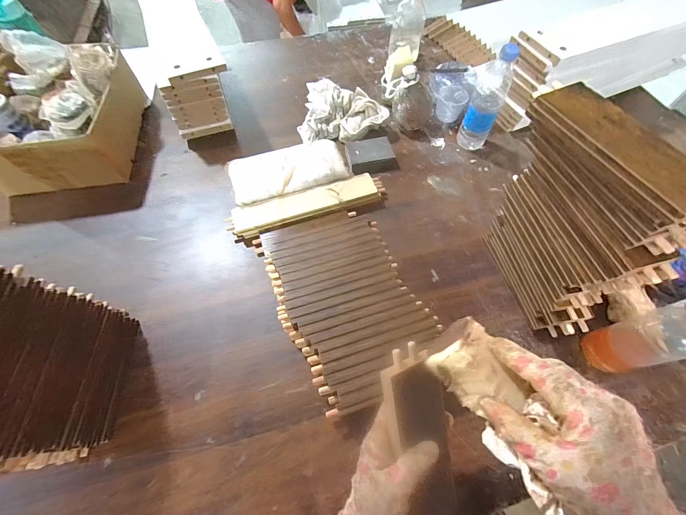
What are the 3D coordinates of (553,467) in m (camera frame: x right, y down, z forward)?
(0.146, 0.145, 0.210)

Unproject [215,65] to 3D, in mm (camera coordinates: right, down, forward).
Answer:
(-247, -373, 590)

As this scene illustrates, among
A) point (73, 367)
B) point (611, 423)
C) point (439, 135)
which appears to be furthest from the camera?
point (439, 135)

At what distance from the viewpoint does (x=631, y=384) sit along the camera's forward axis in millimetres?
466

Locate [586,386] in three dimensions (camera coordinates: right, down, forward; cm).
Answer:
(18.3, 9.7, 22.8)

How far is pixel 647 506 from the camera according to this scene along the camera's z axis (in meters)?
0.19

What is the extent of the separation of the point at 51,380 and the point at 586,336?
2.418ft

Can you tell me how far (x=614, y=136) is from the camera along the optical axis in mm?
297

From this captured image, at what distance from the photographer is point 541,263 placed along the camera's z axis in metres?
0.45

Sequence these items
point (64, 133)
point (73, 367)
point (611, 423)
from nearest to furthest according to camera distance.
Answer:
1. point (611, 423)
2. point (73, 367)
3. point (64, 133)

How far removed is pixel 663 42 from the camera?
686mm

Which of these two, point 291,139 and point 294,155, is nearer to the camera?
point 294,155

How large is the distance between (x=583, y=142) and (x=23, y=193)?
3.034ft

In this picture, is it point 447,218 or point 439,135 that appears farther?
point 439,135

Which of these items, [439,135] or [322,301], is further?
[439,135]

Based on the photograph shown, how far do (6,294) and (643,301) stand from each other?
0.85 m

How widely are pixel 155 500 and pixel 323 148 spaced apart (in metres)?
0.62

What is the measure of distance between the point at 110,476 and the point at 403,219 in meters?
0.60

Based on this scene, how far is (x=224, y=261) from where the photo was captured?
1.875 ft

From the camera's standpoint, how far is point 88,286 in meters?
0.53

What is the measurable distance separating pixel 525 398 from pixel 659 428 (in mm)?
381

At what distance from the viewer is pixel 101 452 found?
42.1 centimetres

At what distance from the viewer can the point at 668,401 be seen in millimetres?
456
